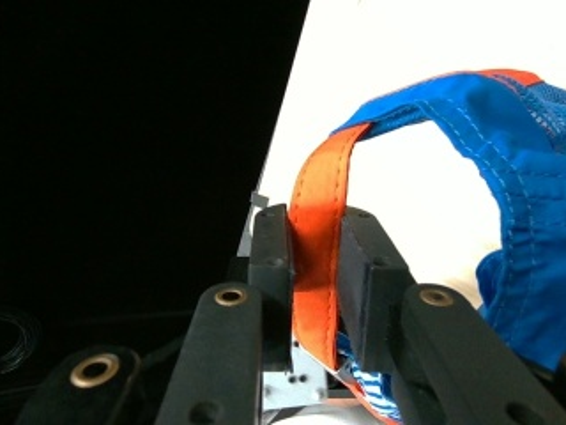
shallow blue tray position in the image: not in view
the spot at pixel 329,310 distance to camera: 0.12 meters
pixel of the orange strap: 321,239
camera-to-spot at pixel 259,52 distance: 1.25 meters
